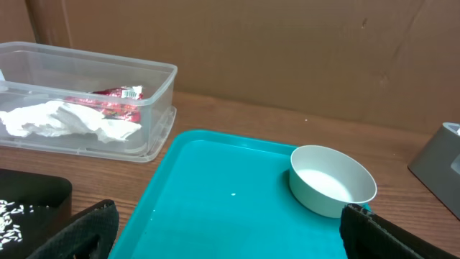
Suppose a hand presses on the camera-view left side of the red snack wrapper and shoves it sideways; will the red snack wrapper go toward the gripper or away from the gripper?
Toward the gripper

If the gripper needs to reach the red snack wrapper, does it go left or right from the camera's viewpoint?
Left

